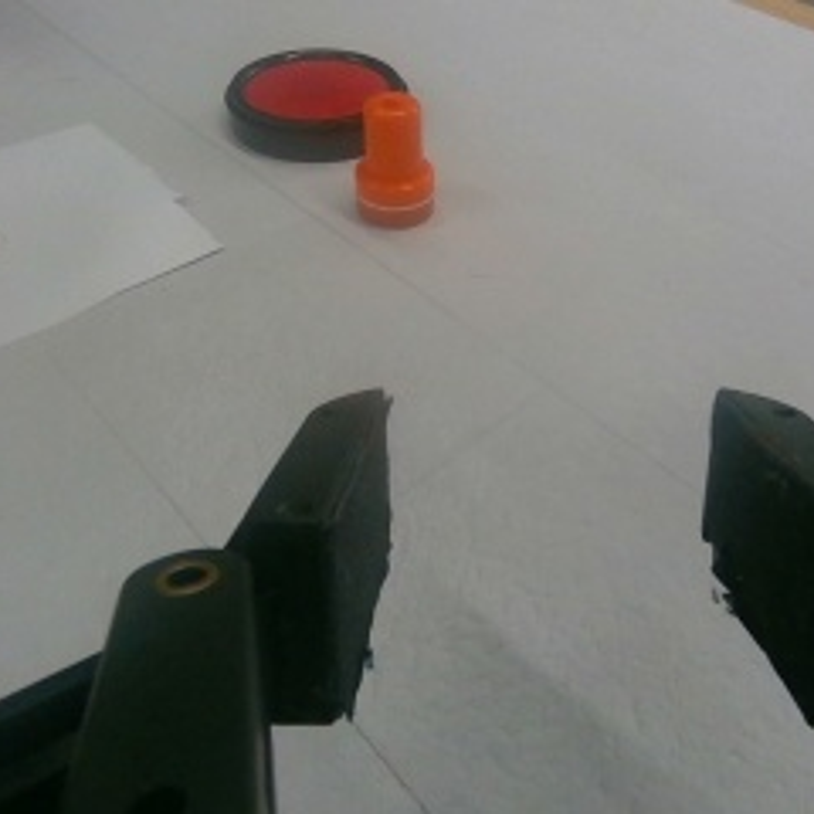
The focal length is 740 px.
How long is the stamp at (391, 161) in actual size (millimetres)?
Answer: 40 millimetres.
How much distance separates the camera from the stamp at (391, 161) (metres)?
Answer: 0.229 metres.
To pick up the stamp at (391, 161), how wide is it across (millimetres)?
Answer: 20 millimetres.
